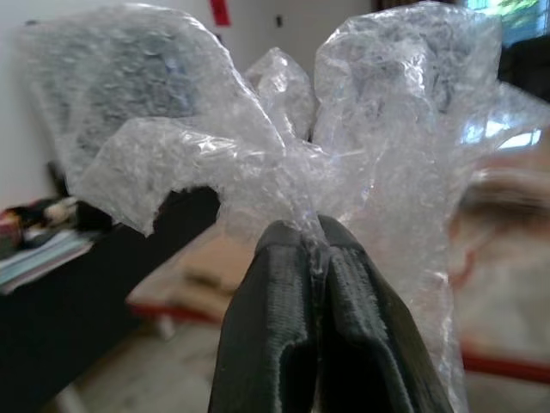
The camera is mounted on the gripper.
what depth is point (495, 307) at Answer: 9.3 inches or so.
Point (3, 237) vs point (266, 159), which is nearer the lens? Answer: Point (266, 159) sits closer.
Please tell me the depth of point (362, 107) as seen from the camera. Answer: About 4.9 inches from the camera.
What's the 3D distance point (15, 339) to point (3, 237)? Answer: Around 9.5 inches.
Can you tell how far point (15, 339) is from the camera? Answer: About 31.7 inches.
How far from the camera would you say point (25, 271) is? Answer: Roughly 31.5 inches from the viewpoint.
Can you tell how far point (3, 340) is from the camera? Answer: 31.0 inches or so.
